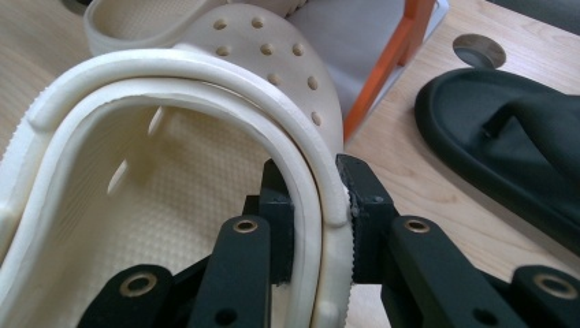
Looking through the camera, the spot at pixel [237, 243] is about 6.5 centimetres away.
The Euclidean distance from the spot at pixel [431, 204] to the spot at pixel [339, 217] measures 15.3 centimetres.
Ranking the spot at pixel [426, 135] and the spot at pixel [51, 138] by depth, the farther comes out as the spot at pixel [426, 135].
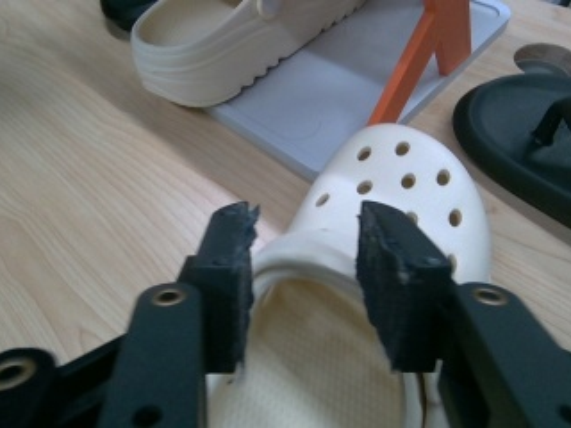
Looking through the camera, the spot at pixel [63, 41] is about 39.8 centimetres away.
The Euclidean distance from the beige clog at [404, 177] to the spot at pixel [29, 336] measures 22.8 centimetres.
Ranking the spot at pixel [338, 20] and the spot at pixel [257, 345] by depth, the farther comes out as the spot at pixel [338, 20].
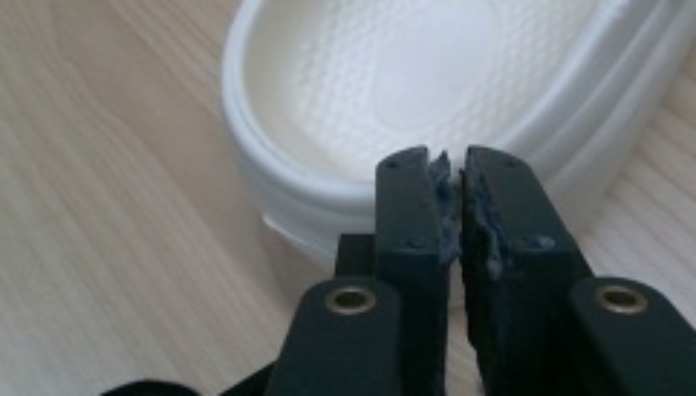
Looking through the camera, the loose clog at [437, 39] is about 18.2 centimetres away.
The Euclidean distance from the spot at pixel [59, 93] to the loose clog at [437, 39] measures 12.1 centimetres.
Ranking the spot at pixel [85, 368] and the spot at pixel [59, 93] by depth, the farther comes out as the spot at pixel [59, 93].
